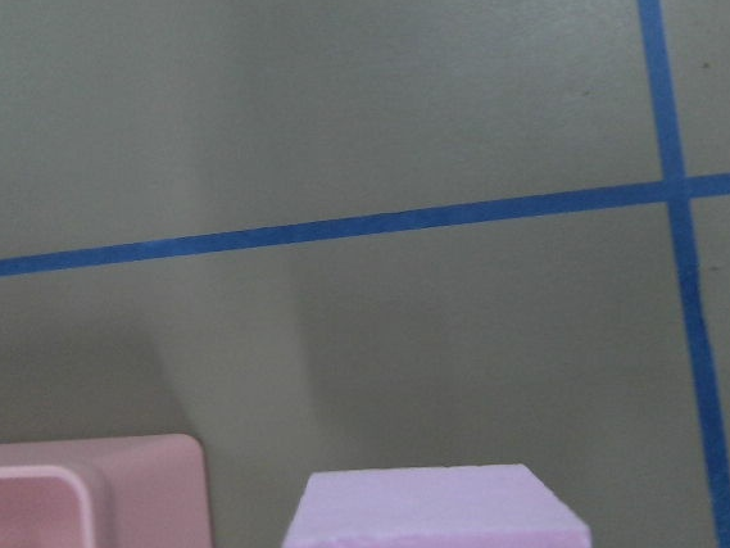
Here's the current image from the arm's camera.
Looking at this photo, is point x=33, y=284 or point x=603, y=234 farther from where the picture was taken? Use a full sentence. Checking point x=33, y=284 against point x=603, y=234, the farther from the camera turns out to be point x=33, y=284.
Give the depth of point x=322, y=180 relative to the camera. I need it in inches. Tell me briefly. The camera is separated from point x=322, y=180 by 12.2 inches.
Camera distance of point x=471, y=203, in inches? Use a full sentence. From where the picture was taken, point x=471, y=203 is about 11.5 inches away.
i need the depth for point x=76, y=420
I need it in inches. Use a full sentence. From the viewpoint of this photo, point x=76, y=420 is 13.2 inches away.
Less than 30 inches between the lens and point x=701, y=132? (yes/no) Yes
What is the distance between the camera and point x=209, y=480, in inches? Tell me briefly. The picture puts point x=209, y=480 at a depth of 12.4 inches.
